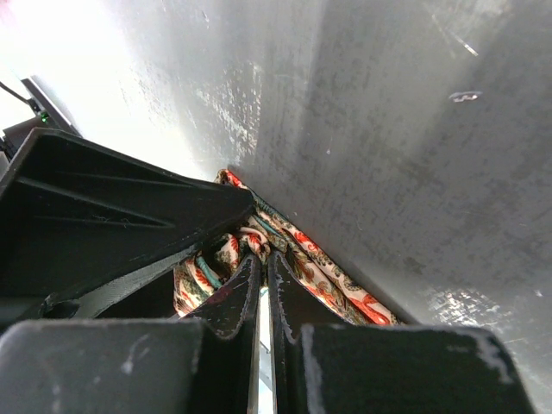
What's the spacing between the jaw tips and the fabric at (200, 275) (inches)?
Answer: ~1.2 in
